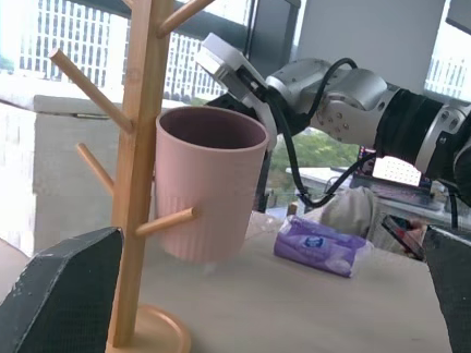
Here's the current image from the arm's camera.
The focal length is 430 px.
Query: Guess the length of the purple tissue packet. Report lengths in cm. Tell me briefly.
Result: Around 11.9 centimeters long.
